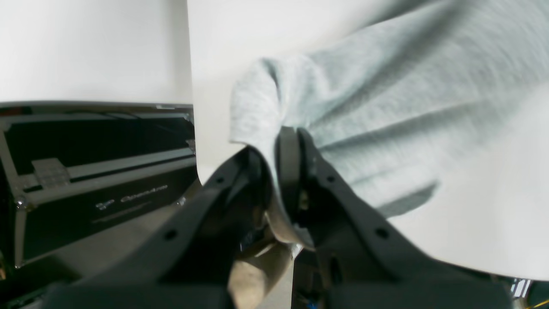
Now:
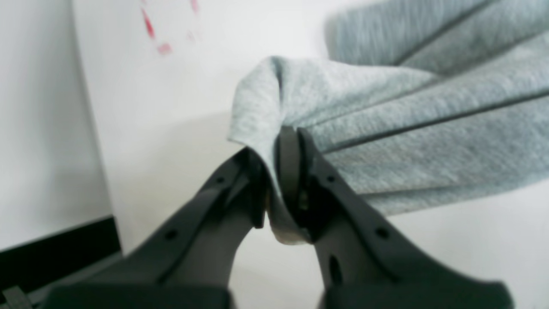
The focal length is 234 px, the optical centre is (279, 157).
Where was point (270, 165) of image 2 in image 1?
moved
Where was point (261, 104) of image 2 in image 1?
moved
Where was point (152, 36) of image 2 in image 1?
out of view
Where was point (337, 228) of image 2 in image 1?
on the gripper
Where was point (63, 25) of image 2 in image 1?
out of view
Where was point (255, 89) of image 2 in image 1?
moved
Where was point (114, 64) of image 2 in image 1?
out of view
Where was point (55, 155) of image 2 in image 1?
[128, 18]
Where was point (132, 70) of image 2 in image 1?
out of view
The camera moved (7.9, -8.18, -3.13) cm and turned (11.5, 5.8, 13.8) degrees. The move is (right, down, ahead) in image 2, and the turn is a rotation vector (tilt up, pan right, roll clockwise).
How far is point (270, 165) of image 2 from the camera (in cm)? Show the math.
Match in image 1: it moved, so can't triangulate
Estimated depth ≈ 9.5 cm
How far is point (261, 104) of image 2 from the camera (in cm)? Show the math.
Match in image 1: it moved, so can't triangulate
Estimated depth ≈ 10.7 cm
